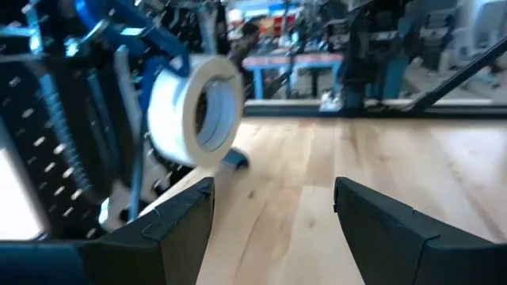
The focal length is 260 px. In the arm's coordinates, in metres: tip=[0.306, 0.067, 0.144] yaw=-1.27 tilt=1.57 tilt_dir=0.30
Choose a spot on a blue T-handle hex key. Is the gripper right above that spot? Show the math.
Blue T-handle hex key: pixel (92, 14)
Spot straight below the gripper: below the picture
Error right in the picture ≈ -0.087 m
Error up in the picture ≈ 0.049 m
Picture right, in the arm's axes = (cos(yaw), sin(yaw)) = (cos(-1.27), sin(-1.27)) = (0.296, -0.955)
Picture up, in the arm's axes = (-sin(yaw), cos(yaw)) = (0.955, 0.296)
Move = error right * picture right + error up * picture up = -0.087 * (0.296, -0.955) + 0.049 * (0.955, 0.296) = (0.021, 0.098) m
Target = tip + move = (0.306, 0.067) + (0.021, 0.098) = (0.327, 0.165) m
Length of the move = sqrt(0.021^2 + 0.098^2) = 0.100 m
Lined up (within 0.02 m)? 0.100 >= 0.02, so no
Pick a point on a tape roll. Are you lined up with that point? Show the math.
Tape roll: pixel (192, 146)
Spot straight below the gripper: below the picture
Error right in the picture ≈ -0.071 m
Error up in the picture ≈ 0.131 m
Picture right, in the arm's axes = (cos(yaw), sin(yaw)) = (cos(-1.27), sin(-1.27)) = (0.296, -0.955)
Picture up, in the arm's axes = (-sin(yaw), cos(yaw)) = (0.955, 0.296)
Move = error right * picture right + error up * picture up = -0.071 * (0.296, -0.955) + 0.131 * (0.955, 0.296) = (0.104, 0.107) m
Target = tip + move = (0.306, 0.067) + (0.104, 0.107) = (0.410, 0.174) m
Length of the move = sqrt(0.104^2 + 0.107^2) = 0.149 m
Lined up (within 0.02 m)? 0.149 >= 0.02, so no
